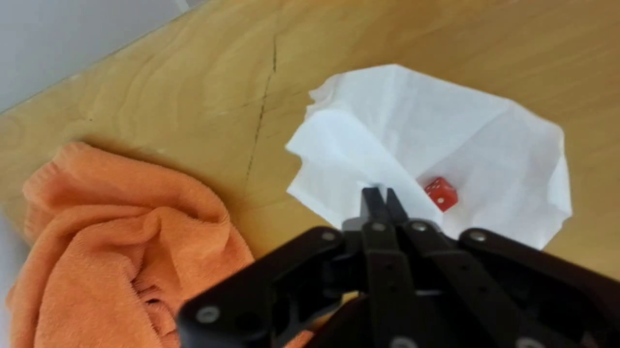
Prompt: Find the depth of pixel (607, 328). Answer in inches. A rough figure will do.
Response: 3in

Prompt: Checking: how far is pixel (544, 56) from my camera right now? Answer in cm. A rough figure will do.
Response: 19cm

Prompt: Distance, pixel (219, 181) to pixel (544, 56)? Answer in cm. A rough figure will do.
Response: 23cm

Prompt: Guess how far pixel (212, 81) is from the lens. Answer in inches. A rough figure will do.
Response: 10in

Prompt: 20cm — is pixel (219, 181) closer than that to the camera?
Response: no

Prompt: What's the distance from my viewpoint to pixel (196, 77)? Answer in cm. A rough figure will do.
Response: 24cm

